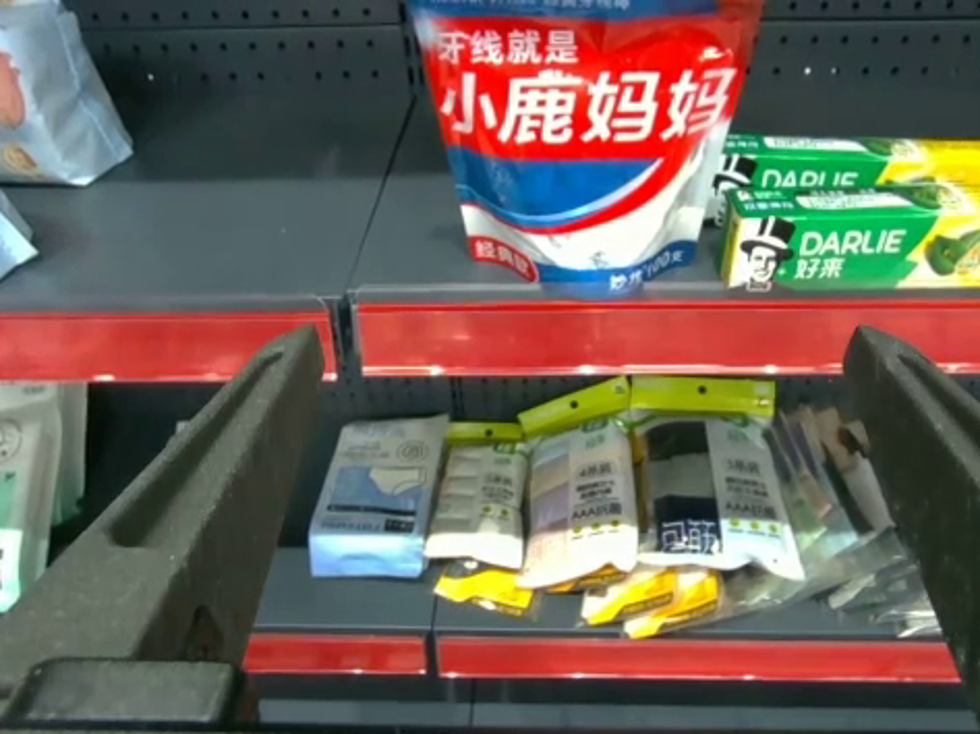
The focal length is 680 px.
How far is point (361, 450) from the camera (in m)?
0.773
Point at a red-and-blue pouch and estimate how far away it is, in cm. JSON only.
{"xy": [581, 135], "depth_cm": 30.2}
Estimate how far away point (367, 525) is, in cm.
70.4
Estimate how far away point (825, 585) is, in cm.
69.7
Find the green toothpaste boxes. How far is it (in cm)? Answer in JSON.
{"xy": [885, 208], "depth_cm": 33.8}
